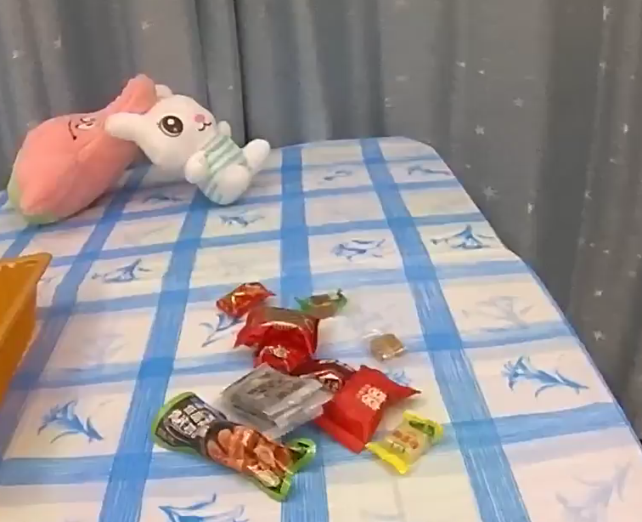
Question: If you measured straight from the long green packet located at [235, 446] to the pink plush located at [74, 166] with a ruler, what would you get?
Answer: That's roughly 51.4cm.

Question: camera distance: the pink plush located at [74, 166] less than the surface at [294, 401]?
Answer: No.

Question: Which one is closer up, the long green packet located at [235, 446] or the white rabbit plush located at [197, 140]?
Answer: The long green packet is nearer the lens.

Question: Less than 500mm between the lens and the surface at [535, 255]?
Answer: No.

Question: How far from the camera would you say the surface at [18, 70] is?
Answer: Looks like 93.9cm.

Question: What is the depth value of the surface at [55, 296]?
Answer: Around 62.5cm.

